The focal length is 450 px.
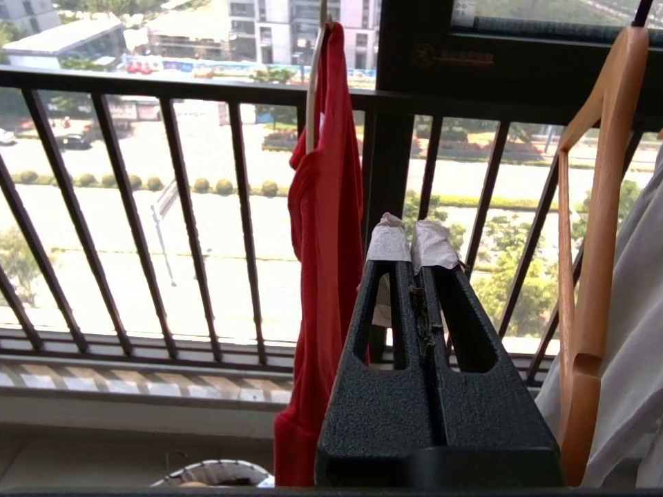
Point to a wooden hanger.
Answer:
[589, 241]

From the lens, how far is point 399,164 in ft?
3.013

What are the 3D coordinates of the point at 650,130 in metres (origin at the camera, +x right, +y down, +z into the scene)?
(0.601, -0.223, 0.785)

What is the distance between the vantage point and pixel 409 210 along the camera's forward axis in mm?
995

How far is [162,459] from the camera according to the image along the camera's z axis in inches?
56.40

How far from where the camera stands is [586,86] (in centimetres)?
77.1

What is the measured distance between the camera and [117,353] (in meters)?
1.434

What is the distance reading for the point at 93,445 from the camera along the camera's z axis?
58.53 inches

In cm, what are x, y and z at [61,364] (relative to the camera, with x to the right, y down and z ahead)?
(-82.6, 35.8, 143.2)

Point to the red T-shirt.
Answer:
(327, 228)

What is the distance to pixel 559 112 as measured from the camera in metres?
0.815

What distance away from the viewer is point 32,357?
4.698 ft

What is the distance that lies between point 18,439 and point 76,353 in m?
0.389
